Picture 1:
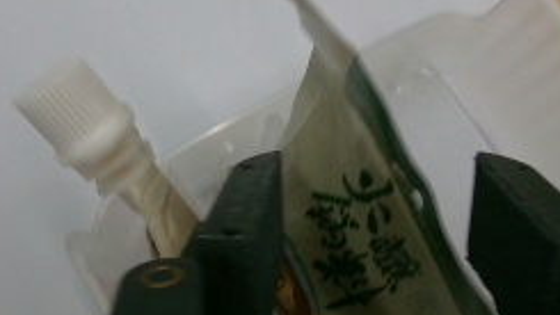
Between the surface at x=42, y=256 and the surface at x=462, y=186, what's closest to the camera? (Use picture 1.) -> I'd say the surface at x=42, y=256.
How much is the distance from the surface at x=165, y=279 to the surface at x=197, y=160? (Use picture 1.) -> That's roughly 209 mm.
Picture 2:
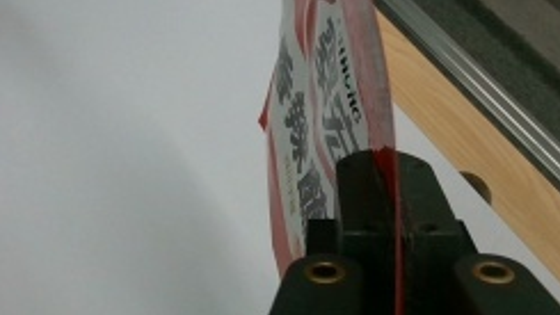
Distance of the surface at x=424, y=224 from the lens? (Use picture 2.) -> Estimated at 80 mm.
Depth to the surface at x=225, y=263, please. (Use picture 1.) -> That's 73 mm.
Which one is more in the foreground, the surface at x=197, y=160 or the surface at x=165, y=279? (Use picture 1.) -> The surface at x=165, y=279 is closer.
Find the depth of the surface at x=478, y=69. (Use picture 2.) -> It's roughly 1324 mm from the lens.
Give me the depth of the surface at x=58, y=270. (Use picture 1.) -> Roughly 251 mm.
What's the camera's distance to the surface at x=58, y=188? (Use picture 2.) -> It's 420 mm away.
